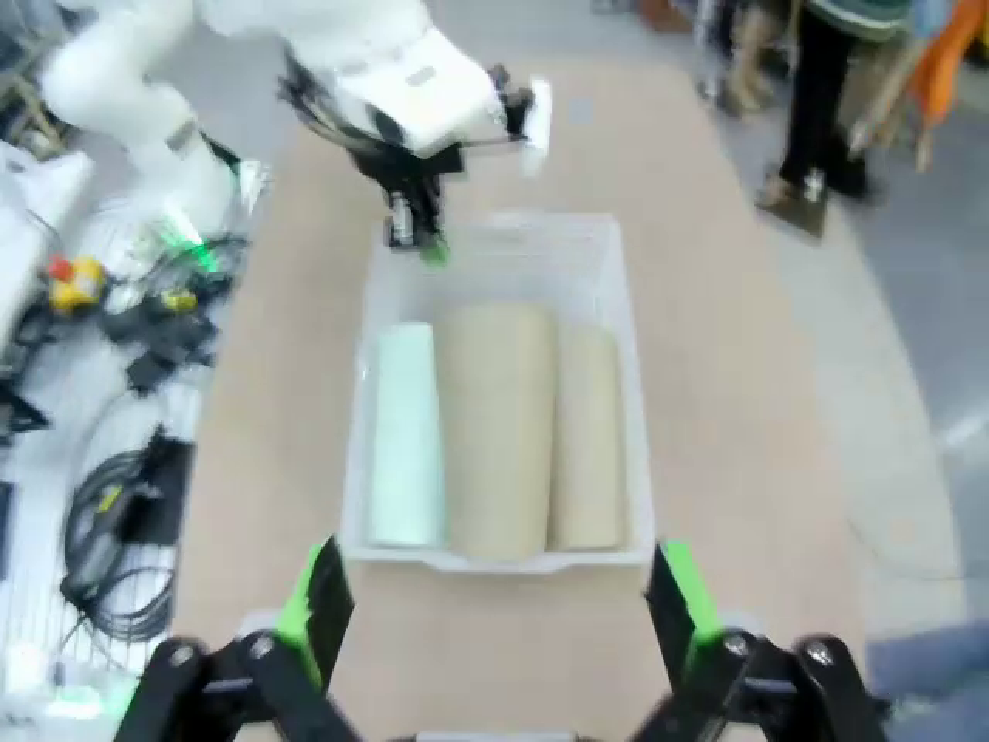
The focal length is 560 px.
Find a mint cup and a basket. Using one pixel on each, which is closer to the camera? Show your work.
Mint cup: at (410, 433), depth ~ 38.3 cm
Basket: at (495, 246), depth ~ 48.7 cm
Compare the depths: 38.3 < 48.7
Closer to the camera: mint cup
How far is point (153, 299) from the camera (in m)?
0.693
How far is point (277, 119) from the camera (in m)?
2.045
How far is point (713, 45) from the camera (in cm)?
224.7
